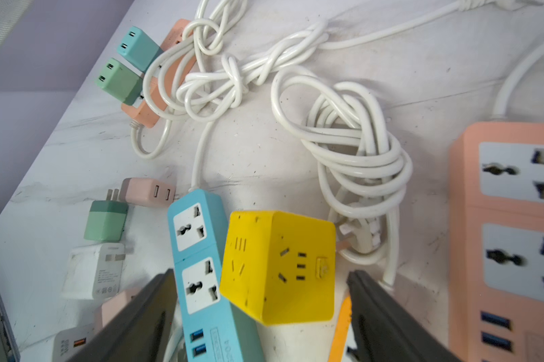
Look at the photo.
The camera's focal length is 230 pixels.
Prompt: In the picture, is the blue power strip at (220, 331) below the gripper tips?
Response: yes

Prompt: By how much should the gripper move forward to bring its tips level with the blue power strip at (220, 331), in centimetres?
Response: 3.8 cm

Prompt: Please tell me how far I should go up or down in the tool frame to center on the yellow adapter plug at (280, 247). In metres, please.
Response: 0.022 m down

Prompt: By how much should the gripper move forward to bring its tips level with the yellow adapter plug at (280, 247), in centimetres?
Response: 3.8 cm

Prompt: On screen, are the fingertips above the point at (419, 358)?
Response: yes

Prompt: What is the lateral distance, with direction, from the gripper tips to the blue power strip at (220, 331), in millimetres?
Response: 31 mm to the left

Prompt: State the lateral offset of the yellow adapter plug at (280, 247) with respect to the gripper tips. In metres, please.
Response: 0.013 m to the right

